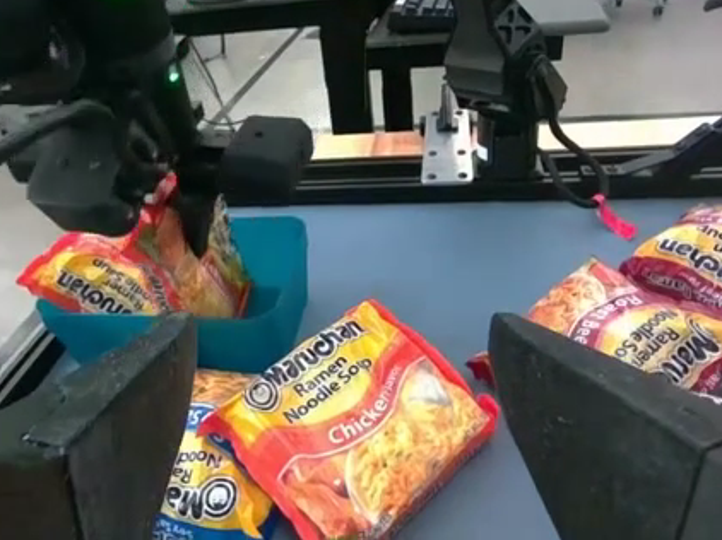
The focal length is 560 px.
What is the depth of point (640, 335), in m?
0.320
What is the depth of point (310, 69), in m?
3.546
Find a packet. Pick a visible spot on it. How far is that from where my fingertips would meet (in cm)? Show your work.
Where the fingertips would meet: pixel (345, 336), depth ≈ 11.0 cm
Packet: pixel (355, 424), depth ≈ 30.3 cm
Ahead = object depth - fingertip depth = 30.3 - 11.0 = 19.3 cm
Right of the fingertips ≈ 2.3 cm
Down from the fingertips ≈ 8.2 cm
Straight-line distance = sqrt(ahead^2 + right^2 + down^2) = sqrt(19.3^2 + 2.3^2 + 8.2^2) = 21.1 cm
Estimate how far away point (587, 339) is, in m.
0.327
